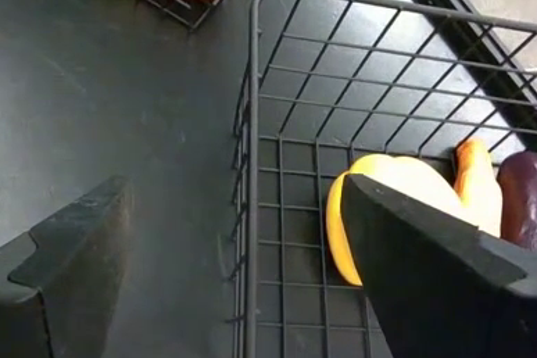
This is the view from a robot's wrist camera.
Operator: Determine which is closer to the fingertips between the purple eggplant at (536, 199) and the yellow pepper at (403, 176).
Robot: the yellow pepper
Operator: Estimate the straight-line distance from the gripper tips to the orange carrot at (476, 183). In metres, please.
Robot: roughly 0.267 m
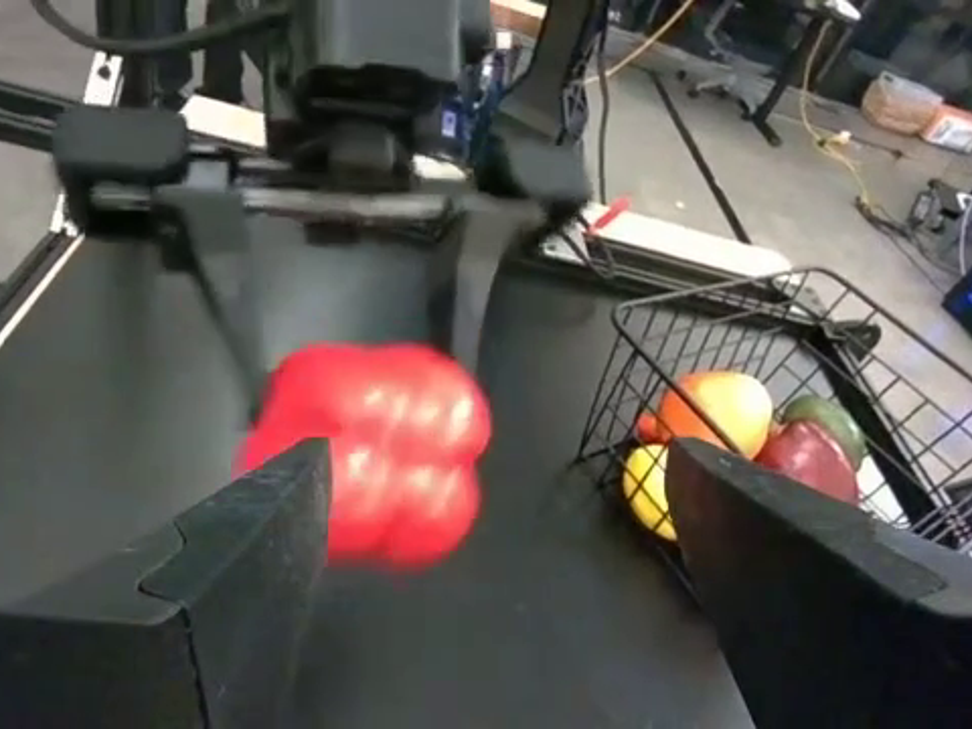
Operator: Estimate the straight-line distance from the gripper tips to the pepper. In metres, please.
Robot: roughly 0.085 m
